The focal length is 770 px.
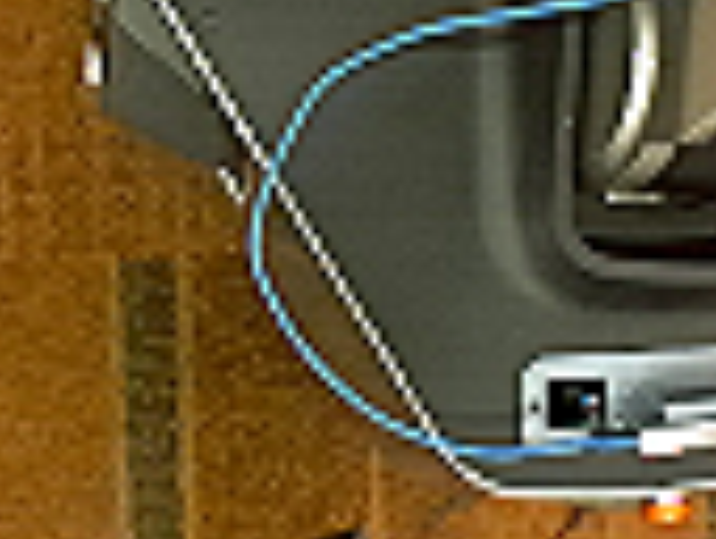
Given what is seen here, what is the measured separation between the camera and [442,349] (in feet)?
1.305

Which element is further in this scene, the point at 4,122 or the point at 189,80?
the point at 4,122

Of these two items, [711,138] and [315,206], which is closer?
[711,138]

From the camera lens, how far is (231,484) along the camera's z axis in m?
0.744

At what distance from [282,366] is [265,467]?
9.8cm

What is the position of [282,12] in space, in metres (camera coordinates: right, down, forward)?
(-0.036, -0.126, 0.377)

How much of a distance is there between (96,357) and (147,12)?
40.4 centimetres

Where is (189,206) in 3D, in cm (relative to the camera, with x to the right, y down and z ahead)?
(-14.4, -5.6, 69.5)

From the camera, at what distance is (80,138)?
2.208 feet

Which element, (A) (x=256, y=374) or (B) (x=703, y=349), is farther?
(A) (x=256, y=374)

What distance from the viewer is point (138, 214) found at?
69.0 cm

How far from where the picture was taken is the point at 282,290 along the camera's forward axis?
41.5cm

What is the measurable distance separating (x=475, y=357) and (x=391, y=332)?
0.047m

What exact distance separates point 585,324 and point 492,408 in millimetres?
69

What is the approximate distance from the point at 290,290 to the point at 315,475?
39.1cm

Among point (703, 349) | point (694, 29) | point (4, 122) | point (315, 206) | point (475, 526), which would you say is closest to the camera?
point (694, 29)

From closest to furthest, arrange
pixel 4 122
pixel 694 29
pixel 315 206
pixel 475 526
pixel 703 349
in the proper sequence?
pixel 694 29, pixel 315 206, pixel 703 349, pixel 4 122, pixel 475 526

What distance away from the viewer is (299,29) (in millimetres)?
378

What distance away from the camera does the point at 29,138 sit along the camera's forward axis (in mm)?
668

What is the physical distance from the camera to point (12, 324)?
69.2cm

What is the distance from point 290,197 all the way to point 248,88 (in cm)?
5.6

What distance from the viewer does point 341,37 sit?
0.379 metres

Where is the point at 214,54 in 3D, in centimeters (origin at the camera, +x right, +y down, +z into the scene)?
(-6.7, -10.3, 37.6)
